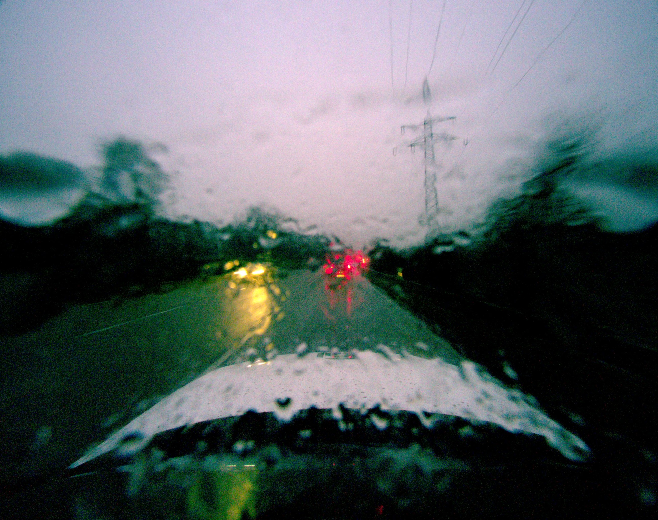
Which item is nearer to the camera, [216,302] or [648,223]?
[648,223]

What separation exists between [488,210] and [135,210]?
2042 cm

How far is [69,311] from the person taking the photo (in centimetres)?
823

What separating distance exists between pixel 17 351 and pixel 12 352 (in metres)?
0.06

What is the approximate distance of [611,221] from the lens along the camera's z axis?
263 inches

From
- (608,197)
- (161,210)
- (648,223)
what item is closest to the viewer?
(648,223)

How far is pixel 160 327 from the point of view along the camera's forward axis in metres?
5.74

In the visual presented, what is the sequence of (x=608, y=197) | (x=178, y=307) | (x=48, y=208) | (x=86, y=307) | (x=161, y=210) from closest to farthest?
1. (x=608, y=197)
2. (x=178, y=307)
3. (x=86, y=307)
4. (x=161, y=210)
5. (x=48, y=208)

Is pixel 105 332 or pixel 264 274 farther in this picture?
pixel 264 274

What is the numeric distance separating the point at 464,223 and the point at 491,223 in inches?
79.5

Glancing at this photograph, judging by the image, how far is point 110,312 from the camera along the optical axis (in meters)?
7.70

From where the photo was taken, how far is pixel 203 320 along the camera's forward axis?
6435mm

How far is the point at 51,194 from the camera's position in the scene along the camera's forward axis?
21.7 metres

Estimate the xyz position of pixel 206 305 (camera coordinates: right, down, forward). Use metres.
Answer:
(-4.49, 1.65, 8.72)

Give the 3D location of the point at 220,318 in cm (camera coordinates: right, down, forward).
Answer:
(-307, 161, 668)

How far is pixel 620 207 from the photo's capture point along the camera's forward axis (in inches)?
279

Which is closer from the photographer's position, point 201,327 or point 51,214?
point 201,327

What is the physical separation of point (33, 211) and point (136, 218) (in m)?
13.8

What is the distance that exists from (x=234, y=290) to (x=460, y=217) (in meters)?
12.1

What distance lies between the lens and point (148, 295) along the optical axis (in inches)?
466

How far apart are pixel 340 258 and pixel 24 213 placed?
27.7m

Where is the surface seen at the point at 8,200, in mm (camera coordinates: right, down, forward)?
(-24494, -4322, 18530)

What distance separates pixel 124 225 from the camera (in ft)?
51.7
